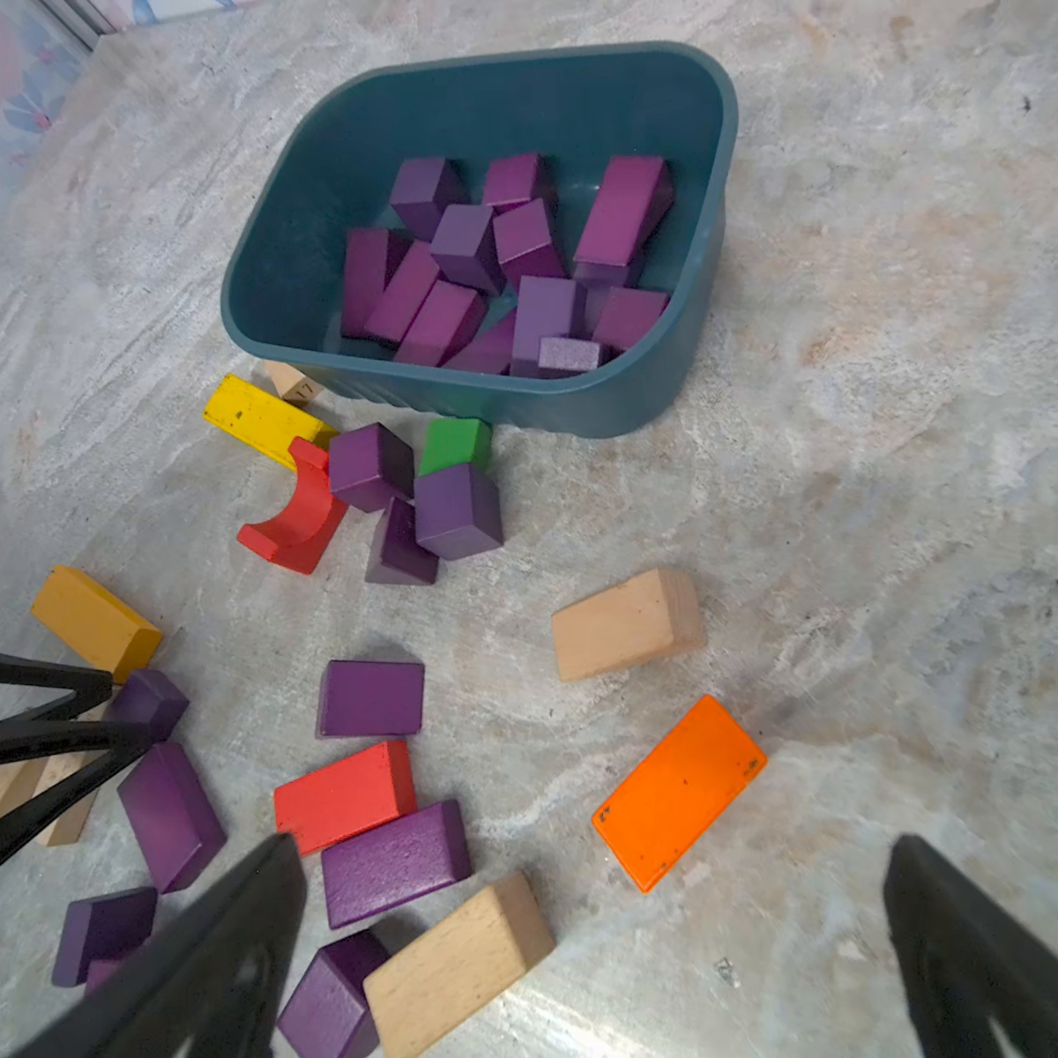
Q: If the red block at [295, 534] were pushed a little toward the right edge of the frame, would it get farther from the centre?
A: no
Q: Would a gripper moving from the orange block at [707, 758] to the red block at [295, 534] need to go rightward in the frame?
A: no
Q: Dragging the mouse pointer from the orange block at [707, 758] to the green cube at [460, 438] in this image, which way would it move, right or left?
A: left
